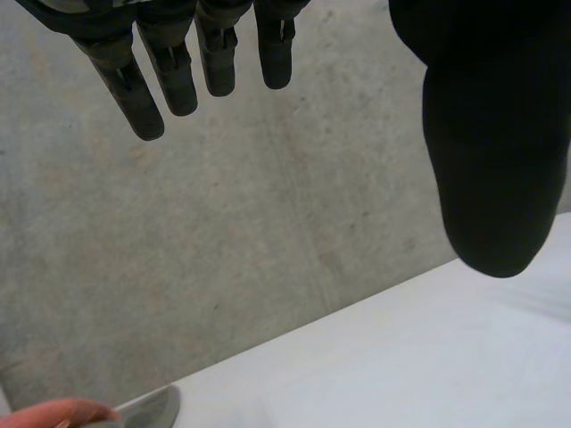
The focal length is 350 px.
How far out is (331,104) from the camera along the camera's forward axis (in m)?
0.703

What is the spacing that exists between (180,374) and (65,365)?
0.629 feet

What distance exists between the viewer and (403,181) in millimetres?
748

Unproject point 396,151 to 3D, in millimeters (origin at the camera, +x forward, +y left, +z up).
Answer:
(743, -234, 140)

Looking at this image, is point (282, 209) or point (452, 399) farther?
point (282, 209)

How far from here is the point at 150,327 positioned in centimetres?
62.4

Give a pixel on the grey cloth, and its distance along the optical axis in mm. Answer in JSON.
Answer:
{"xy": [153, 407], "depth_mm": 560}

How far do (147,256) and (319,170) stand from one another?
1.186ft

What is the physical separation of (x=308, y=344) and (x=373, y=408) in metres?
0.218

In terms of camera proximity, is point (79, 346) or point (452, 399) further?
point (79, 346)

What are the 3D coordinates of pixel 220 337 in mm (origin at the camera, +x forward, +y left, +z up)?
(656, 123, -227)

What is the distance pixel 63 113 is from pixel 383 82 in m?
0.605

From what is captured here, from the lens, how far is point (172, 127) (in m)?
0.627

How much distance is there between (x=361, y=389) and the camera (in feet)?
1.433

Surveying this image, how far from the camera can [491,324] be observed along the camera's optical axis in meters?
0.483

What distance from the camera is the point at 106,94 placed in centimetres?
59.8

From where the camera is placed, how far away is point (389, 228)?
742mm

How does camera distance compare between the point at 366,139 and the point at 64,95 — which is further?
the point at 366,139
